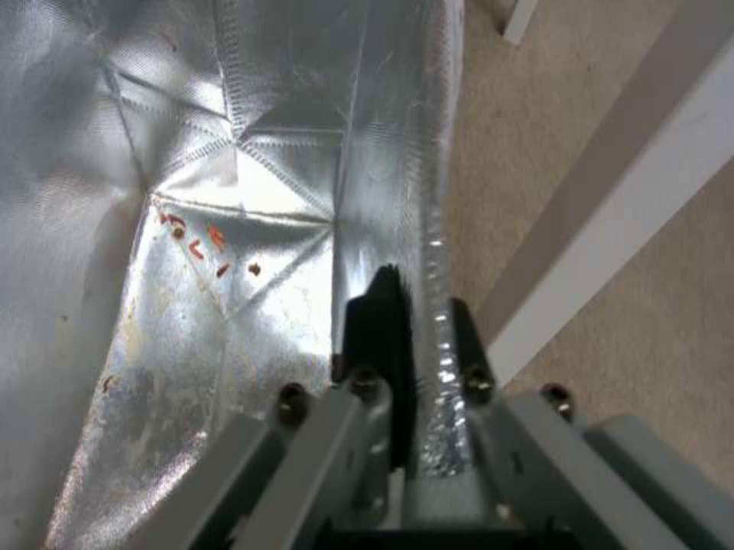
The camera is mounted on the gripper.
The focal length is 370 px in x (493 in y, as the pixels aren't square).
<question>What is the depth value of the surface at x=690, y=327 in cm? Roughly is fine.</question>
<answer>The surface at x=690, y=327 sits 43 cm from the camera.</answer>
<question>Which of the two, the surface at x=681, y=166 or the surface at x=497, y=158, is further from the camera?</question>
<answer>Depth comparison of the surface at x=681, y=166 and the surface at x=497, y=158: the farther is the surface at x=497, y=158.</answer>
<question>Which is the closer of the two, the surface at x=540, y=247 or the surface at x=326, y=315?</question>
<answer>Out of the surface at x=540, y=247 and the surface at x=326, y=315, closest to the camera is the surface at x=540, y=247.</answer>
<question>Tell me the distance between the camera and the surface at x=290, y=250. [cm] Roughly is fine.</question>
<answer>From where the picture was taken, the surface at x=290, y=250 is about 38 cm away.</answer>
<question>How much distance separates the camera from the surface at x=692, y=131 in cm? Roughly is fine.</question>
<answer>The surface at x=692, y=131 appears at a camera distance of 13 cm.</answer>
